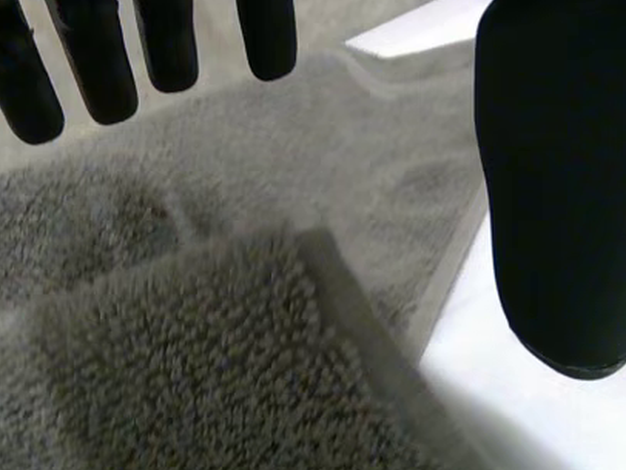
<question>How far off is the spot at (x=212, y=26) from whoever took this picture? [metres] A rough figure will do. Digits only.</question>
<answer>0.67</answer>
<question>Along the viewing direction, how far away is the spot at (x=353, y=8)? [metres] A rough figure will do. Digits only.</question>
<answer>0.73</answer>
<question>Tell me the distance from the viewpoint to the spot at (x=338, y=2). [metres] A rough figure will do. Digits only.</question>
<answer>0.72</answer>
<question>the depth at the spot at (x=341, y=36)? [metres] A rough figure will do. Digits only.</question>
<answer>0.73</answer>
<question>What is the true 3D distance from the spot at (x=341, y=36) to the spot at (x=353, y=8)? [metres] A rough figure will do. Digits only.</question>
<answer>0.04</answer>
